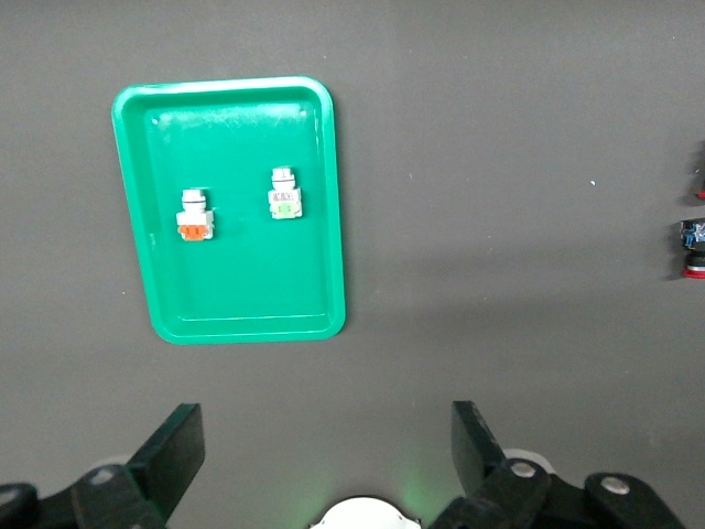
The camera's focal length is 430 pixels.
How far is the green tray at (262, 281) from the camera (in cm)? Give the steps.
True size ≈ 33.3 cm
Opposite edges: (221, 80), (236, 342)
Apparent size = √((236 - 221)² + (342 - 80)²) = 262 px
Distance = focal length · true size / apparent size = 430 · 33.3 / 262 = 54.7 cm
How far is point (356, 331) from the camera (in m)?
0.605
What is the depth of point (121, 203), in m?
0.561
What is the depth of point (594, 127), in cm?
52.5
